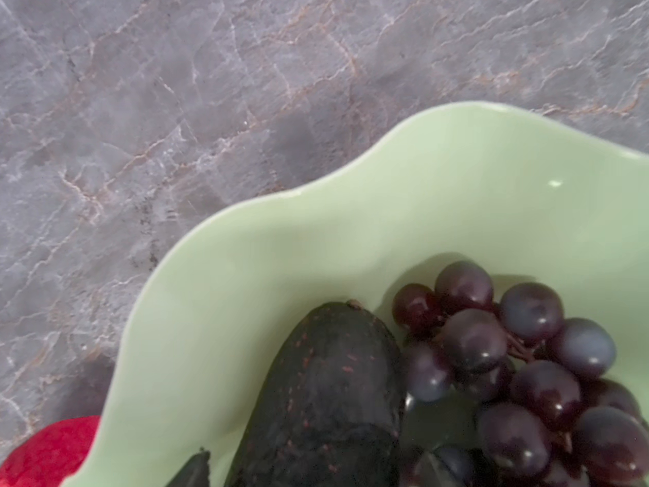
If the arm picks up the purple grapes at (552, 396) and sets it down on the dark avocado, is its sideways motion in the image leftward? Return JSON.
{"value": "yes"}
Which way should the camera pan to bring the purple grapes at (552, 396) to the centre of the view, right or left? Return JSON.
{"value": "right"}
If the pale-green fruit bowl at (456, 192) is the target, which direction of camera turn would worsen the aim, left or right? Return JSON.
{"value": "left"}
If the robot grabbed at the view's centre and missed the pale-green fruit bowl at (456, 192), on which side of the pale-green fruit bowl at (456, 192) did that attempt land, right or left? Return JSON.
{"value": "left"}
